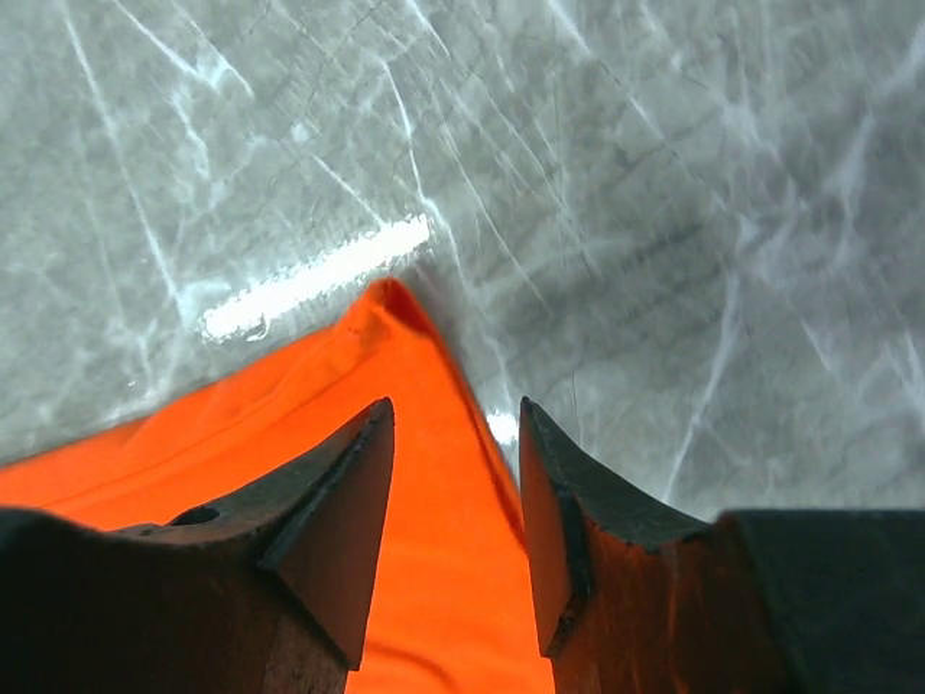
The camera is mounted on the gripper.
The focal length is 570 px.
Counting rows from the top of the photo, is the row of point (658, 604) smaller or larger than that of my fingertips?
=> larger
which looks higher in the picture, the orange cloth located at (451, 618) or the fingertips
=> the fingertips
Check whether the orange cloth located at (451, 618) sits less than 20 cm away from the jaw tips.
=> yep
